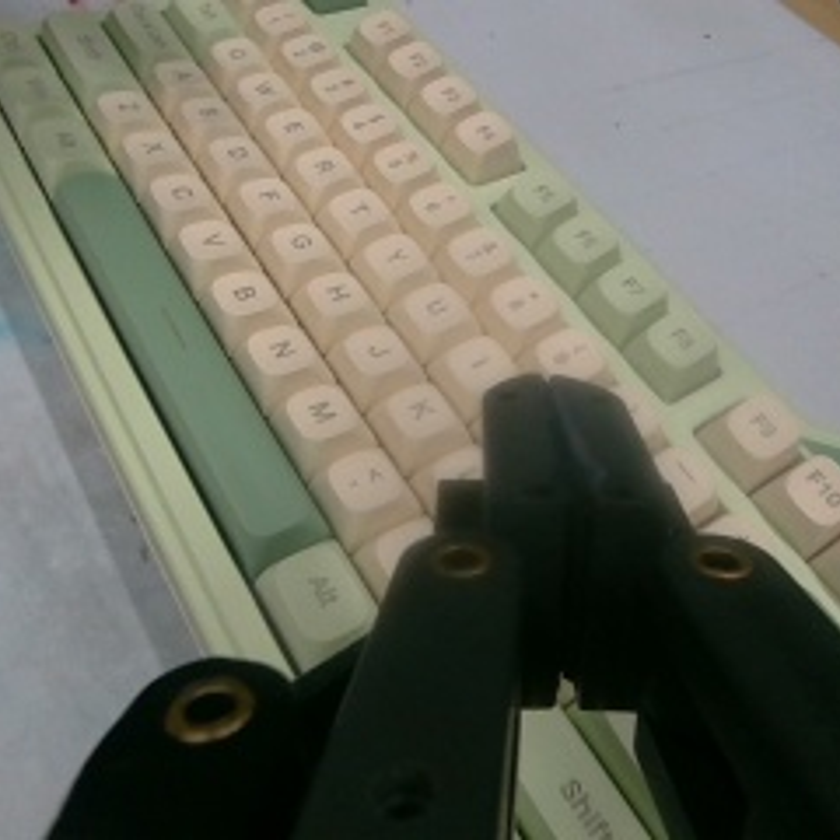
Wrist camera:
If you covered the half of the photo that does show the spacebar, which half would stay visible, left or right?
right

Would tapping the spacebar from the left move it closer to the middle of the image?
yes

